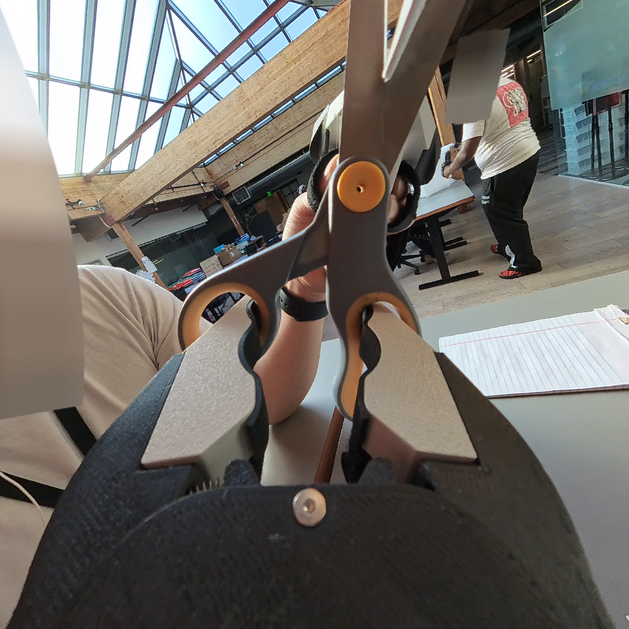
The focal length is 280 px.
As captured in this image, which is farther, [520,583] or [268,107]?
[268,107]

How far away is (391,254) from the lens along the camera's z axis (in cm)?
25.4

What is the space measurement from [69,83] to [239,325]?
745.6cm

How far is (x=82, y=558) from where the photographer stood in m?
0.05

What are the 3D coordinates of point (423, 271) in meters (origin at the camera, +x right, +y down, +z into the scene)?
(1.317, -0.525, 3.328)

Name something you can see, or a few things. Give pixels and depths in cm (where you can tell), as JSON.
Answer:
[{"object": "pale wood floor", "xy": [573, 228], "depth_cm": 265.3}, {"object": "scissors", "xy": [409, 24], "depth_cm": 8.1}, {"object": "glazed skylight", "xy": [128, 74]}]

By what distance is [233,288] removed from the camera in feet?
0.38

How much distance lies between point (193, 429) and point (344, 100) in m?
0.11

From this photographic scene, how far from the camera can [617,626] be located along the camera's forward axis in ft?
0.50

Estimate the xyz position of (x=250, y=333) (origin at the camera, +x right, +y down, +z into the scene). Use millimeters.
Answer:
(-24, 7, 102)

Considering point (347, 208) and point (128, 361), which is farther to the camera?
point (128, 361)

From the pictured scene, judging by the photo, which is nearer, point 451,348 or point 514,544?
point 514,544

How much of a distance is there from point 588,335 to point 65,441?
58.1 cm

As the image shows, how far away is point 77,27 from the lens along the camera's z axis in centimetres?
430.5

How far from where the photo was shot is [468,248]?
333.4cm

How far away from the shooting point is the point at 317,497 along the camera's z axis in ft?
0.17

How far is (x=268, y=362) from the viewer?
13.88 inches

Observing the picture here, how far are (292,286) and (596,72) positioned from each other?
4628mm
